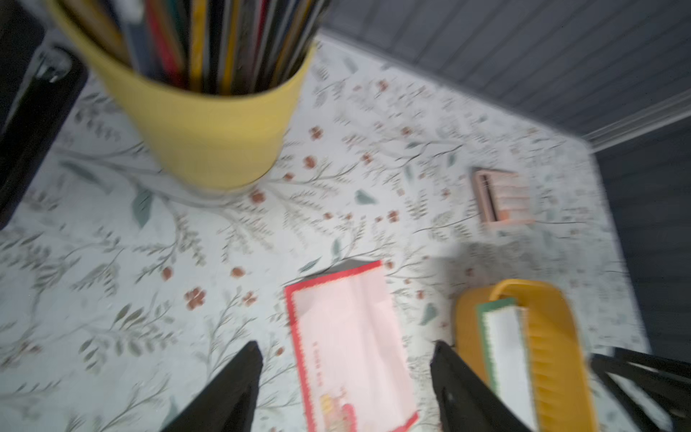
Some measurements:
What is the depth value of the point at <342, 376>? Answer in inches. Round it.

10 in.

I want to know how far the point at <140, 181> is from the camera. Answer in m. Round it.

0.22 m.

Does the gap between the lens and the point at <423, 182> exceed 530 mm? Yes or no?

No.

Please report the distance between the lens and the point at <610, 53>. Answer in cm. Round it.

42 cm.

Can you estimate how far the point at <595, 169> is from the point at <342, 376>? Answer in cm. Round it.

74 cm.

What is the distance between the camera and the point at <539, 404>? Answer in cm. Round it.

33 cm.

